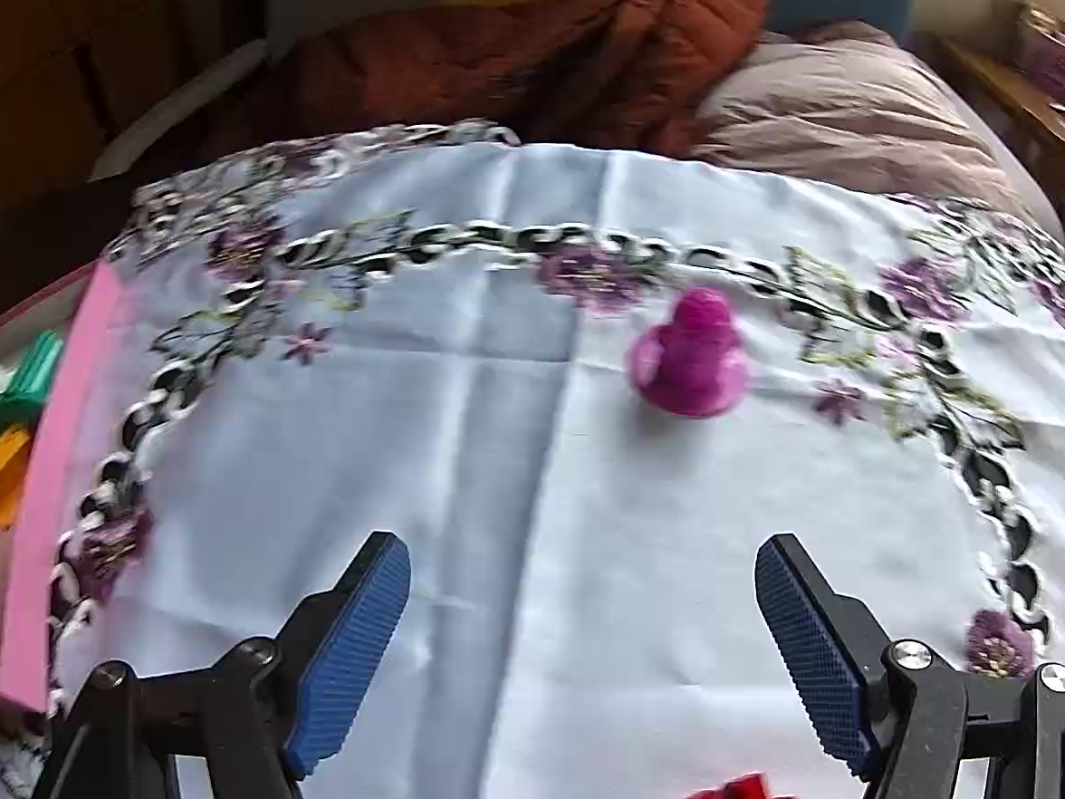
Edge to edge, the magenta toy spans two inches.
Measured from the camera, the floral white cloth is eleven inches away.
In this image, the depth of the magenta toy is roughly nine inches.
